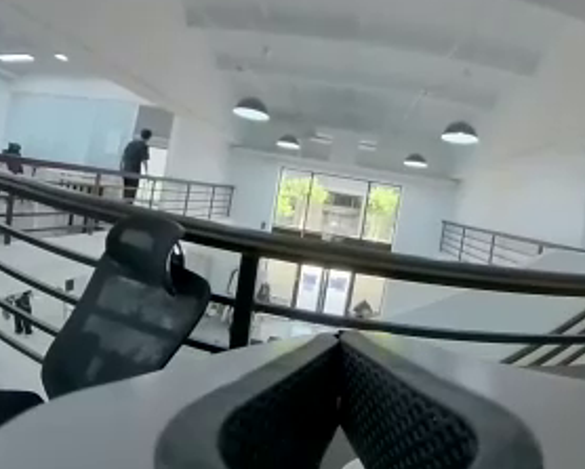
straight-line distance the surface at (285, 284) to the surface at (379, 106) (m):
5.80
the surface at (495, 316) distance from viewpoint (m):
2.43
distance from the surface at (234, 66) to the surface at (264, 169) (m):
2.59
depth at the surface at (234, 66) (m):
5.97
distance camera to the surface at (131, 85) (m):
4.28
closer one (the surface at (285, 284), the surface at (379, 106)):
surface at (379, 106)
